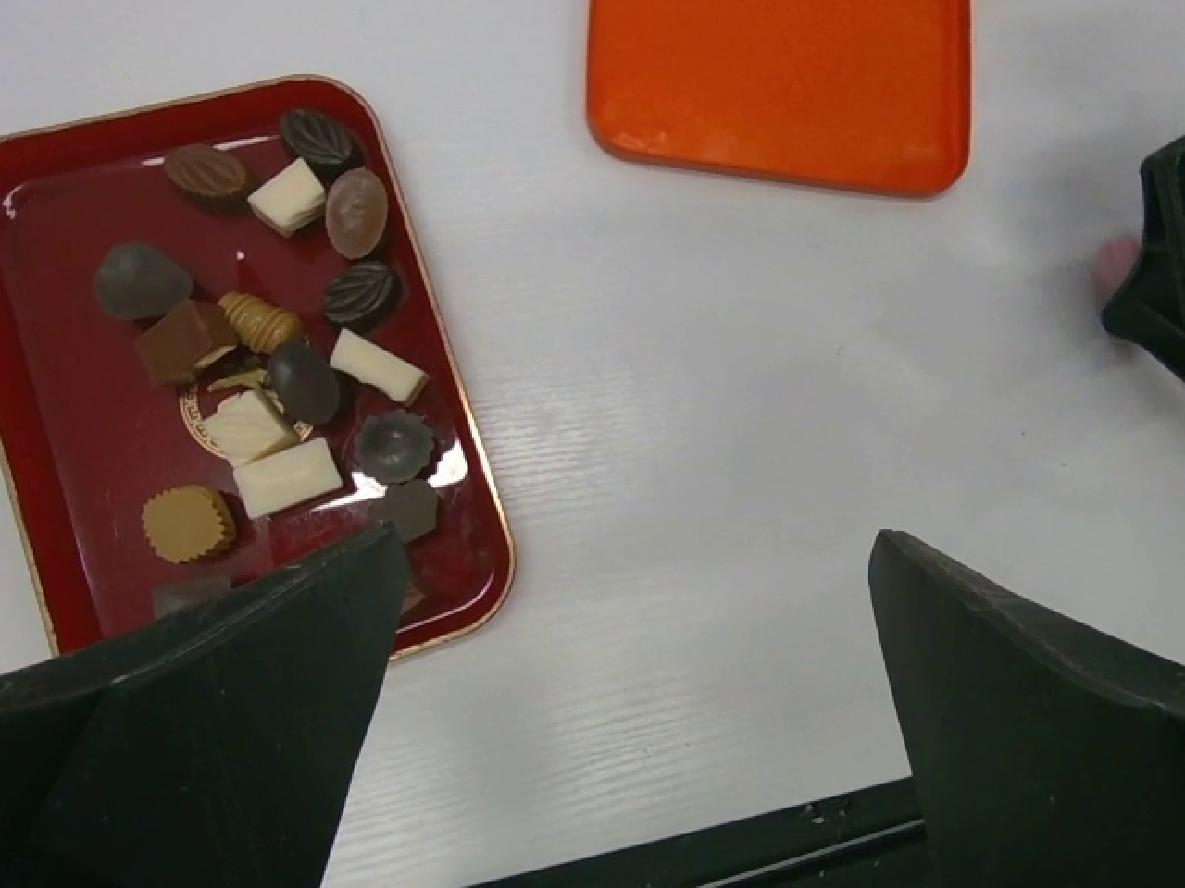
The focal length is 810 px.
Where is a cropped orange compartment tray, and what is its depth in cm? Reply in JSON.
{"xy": [802, 91], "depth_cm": 38.5}
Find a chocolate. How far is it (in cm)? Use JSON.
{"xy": [143, 285], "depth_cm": 30.5}
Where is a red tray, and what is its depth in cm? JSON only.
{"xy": [56, 193], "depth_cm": 32.3}
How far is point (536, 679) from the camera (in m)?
0.333
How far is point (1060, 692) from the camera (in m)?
0.079
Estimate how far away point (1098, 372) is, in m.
0.395
